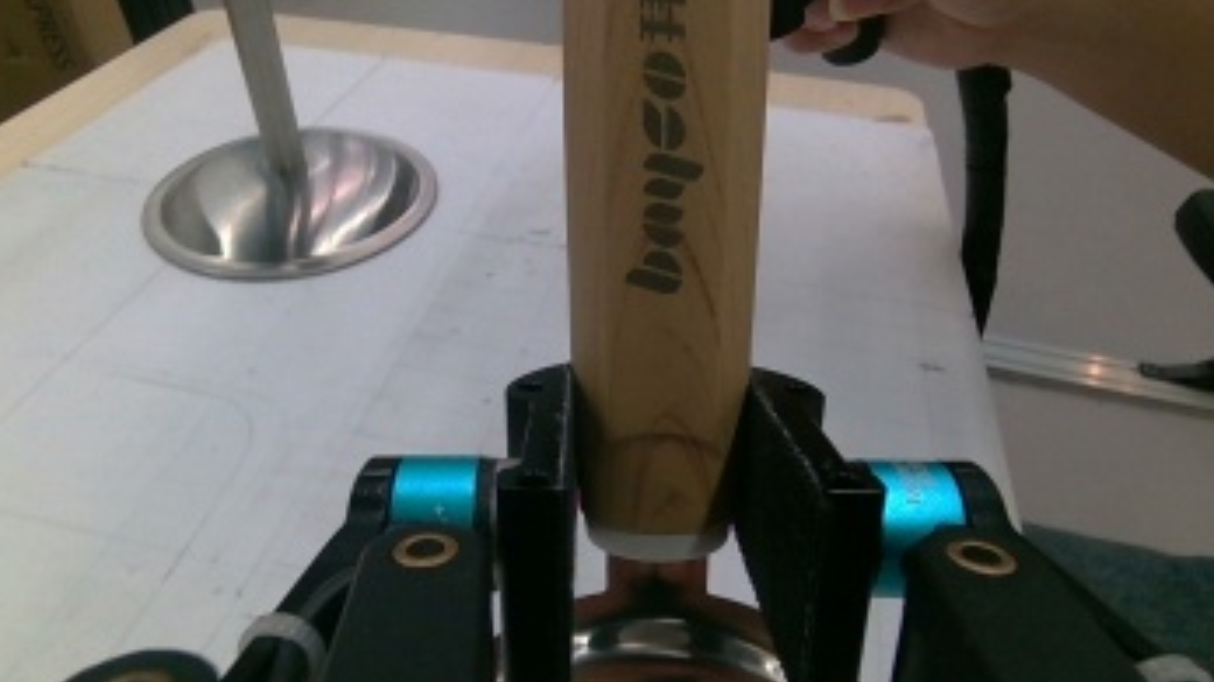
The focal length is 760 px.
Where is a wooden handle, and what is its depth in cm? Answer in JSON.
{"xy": [662, 33], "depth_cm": 7.8}
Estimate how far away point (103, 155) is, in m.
0.430
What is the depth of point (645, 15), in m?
0.081
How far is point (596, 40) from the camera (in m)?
0.078
